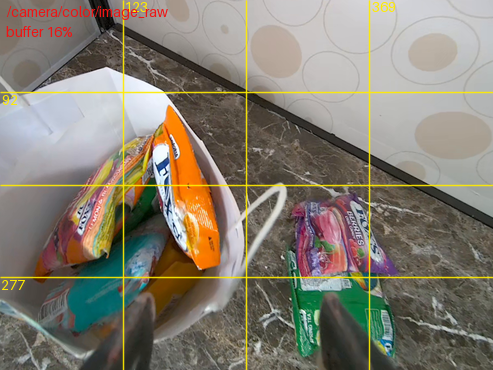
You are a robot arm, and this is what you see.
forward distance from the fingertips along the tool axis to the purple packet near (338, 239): 255 mm
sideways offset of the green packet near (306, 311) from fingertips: right by 101 mm
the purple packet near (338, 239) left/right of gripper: right
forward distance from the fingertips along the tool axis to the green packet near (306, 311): 191 mm
